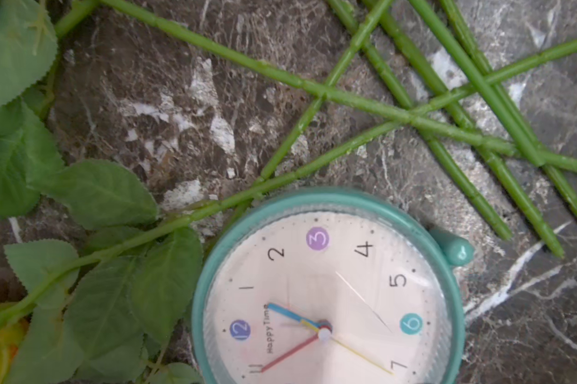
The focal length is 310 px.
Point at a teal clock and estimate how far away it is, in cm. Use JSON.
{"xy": [328, 321], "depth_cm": 13.3}
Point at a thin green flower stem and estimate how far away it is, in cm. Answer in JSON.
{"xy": [460, 29], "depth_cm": 13.9}
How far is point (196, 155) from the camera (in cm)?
16.6
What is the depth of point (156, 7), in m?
0.15
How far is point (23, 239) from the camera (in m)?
0.19
